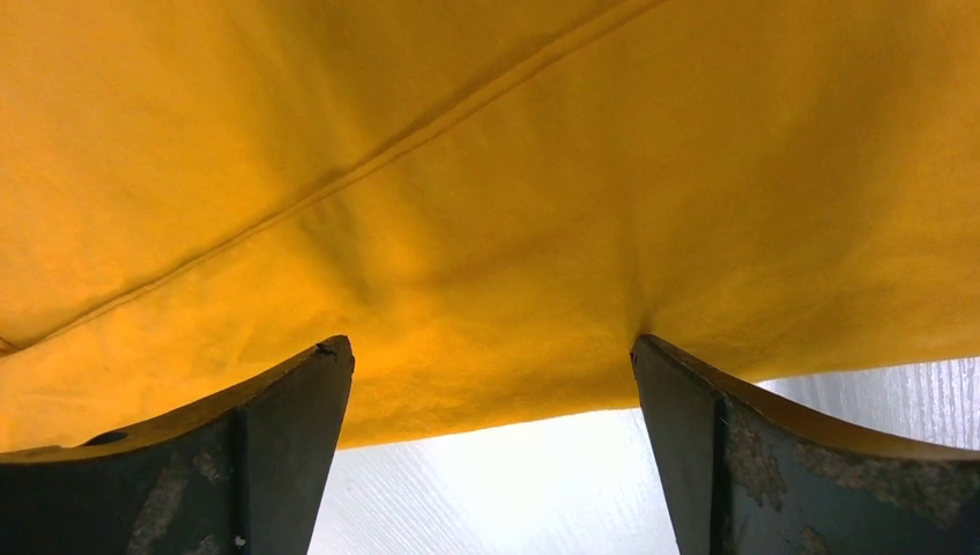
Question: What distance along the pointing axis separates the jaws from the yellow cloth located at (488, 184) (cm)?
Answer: 2.5

